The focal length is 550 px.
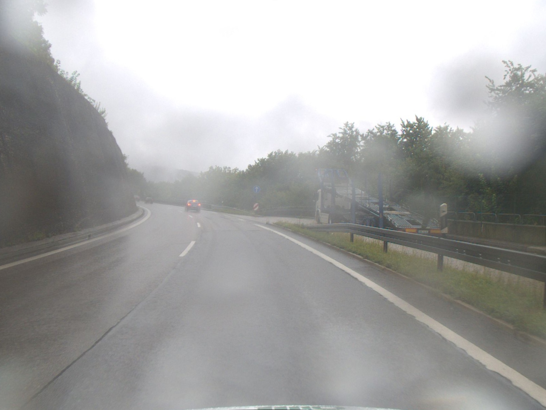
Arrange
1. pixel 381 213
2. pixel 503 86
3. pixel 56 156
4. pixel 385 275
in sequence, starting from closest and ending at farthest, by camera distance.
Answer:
pixel 385 275 → pixel 56 156 → pixel 381 213 → pixel 503 86

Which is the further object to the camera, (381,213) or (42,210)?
(381,213)

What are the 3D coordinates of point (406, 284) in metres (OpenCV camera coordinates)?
(2.54, 1.44, 10.50)

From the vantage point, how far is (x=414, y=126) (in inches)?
2651

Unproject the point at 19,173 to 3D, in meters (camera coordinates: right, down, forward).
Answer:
(-8.96, -1.07, 19.50)

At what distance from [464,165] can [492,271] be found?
1072 inches

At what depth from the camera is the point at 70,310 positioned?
7.90 meters

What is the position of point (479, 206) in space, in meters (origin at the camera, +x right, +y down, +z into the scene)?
(12.14, 0.10, 32.36)

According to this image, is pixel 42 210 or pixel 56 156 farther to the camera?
pixel 56 156

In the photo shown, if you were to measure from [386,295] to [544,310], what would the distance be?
2.69 m

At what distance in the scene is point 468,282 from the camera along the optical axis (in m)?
9.23

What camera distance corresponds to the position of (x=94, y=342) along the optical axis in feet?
19.7

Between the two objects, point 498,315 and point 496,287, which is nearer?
point 498,315

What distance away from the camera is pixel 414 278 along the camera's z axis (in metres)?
10.4

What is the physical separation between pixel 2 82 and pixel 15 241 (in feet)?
21.2

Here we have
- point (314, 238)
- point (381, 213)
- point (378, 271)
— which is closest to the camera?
point (378, 271)

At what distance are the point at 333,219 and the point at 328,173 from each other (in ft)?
19.7

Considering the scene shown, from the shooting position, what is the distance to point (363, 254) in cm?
1488

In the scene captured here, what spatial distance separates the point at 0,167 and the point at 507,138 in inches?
1006

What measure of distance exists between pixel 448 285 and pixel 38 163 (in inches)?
706

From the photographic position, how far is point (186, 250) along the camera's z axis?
17.6 m

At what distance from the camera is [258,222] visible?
59454mm

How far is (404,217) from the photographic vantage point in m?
26.5
